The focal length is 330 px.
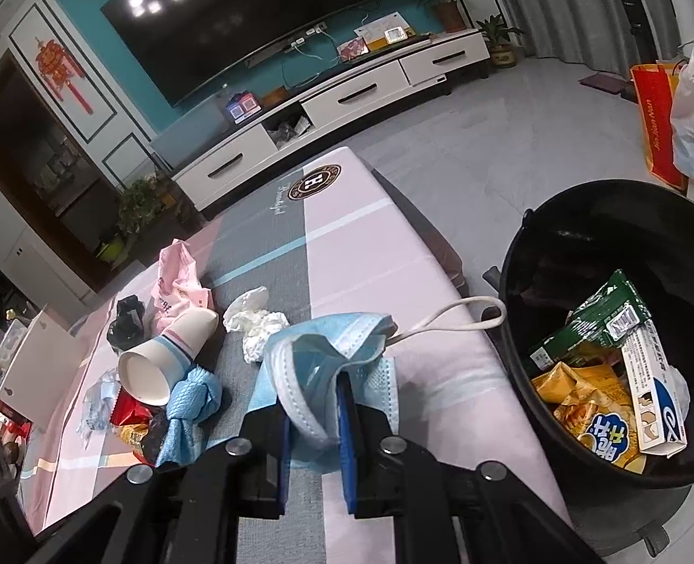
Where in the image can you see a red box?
[653, 113]

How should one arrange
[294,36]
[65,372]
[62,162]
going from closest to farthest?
[65,372] < [294,36] < [62,162]

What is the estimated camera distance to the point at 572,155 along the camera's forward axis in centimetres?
87.9

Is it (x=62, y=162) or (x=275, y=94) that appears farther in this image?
(x=62, y=162)

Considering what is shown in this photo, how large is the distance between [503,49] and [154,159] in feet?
8.075

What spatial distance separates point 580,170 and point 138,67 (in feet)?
7.519

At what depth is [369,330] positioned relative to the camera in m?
0.125

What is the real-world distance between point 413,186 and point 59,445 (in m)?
1.222

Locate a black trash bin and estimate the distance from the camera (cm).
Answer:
[515, 284], 19.5 cm

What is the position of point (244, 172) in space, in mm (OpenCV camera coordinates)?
(-569, -628, 1733)

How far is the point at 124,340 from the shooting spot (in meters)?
0.326

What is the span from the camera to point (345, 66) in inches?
61.38

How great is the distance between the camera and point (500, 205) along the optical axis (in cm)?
87.8

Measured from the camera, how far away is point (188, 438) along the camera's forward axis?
0.649 ft

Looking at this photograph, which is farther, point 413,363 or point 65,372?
point 65,372

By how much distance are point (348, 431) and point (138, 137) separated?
2.305 m

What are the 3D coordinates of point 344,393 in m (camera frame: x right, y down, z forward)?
(0.000, 0.035, 0.098)

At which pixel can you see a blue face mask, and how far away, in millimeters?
(322, 348), 111 millimeters

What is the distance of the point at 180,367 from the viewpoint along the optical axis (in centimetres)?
22.6

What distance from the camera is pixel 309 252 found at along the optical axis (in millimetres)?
323
